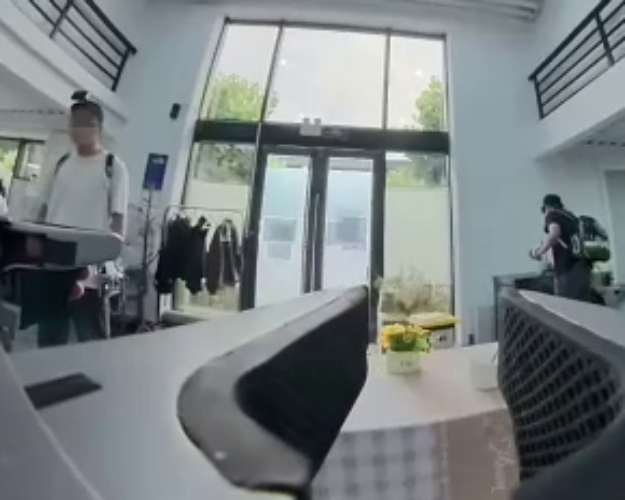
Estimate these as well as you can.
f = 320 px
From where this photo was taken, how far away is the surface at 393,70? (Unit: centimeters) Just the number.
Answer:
407.6
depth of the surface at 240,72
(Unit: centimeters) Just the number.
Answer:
439.6
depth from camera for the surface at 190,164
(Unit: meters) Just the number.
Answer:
4.478
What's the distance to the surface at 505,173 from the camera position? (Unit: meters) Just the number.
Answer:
3.617
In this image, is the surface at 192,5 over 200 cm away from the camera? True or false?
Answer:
True.
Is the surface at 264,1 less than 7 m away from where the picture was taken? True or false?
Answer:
True.
